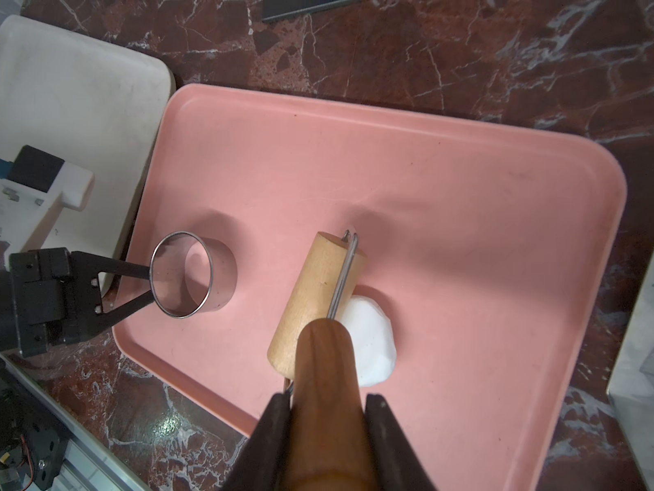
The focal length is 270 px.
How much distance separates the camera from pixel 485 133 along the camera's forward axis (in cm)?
19.3

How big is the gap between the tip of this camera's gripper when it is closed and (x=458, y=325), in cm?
13.6

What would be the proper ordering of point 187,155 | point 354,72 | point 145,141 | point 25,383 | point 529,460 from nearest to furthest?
point 529,460 → point 354,72 → point 187,155 → point 145,141 → point 25,383

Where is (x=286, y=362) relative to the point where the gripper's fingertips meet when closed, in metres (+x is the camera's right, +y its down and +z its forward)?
(-0.027, 0.021, 0.089)

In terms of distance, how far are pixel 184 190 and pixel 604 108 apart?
1.130 feet

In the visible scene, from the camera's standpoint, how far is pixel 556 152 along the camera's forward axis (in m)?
0.181

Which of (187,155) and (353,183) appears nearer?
(353,183)

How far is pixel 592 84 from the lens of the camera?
0.181 m

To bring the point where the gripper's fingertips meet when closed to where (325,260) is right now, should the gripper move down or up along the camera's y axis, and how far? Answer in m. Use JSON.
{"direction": "up", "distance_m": 0.042}

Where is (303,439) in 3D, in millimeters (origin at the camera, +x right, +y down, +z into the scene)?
(-5, 42, 64)

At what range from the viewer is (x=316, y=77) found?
24.7 cm

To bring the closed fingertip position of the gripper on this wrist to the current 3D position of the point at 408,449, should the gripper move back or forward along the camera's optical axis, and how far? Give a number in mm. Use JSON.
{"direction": "back", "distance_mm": 36}

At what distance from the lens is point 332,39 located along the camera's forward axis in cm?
24.4

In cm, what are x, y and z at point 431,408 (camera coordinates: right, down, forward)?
(7.4, 10.9, 19.7)

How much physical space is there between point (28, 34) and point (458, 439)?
68.9 cm

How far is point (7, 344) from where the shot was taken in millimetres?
191

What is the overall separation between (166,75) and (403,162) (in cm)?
26.5

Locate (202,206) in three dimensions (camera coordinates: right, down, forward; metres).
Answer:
(-0.124, -0.037, 0.276)

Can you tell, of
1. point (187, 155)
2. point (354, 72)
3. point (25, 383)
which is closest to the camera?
point (354, 72)

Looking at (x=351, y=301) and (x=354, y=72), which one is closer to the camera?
(x=351, y=301)

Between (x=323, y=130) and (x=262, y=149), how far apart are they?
0.201 feet

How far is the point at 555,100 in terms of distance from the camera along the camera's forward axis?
7.38 inches

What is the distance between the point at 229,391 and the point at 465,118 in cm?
29.1

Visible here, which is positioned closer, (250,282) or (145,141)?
(250,282)

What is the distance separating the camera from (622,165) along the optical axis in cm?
17.4

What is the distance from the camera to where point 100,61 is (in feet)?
1.119

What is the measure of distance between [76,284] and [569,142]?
364 millimetres
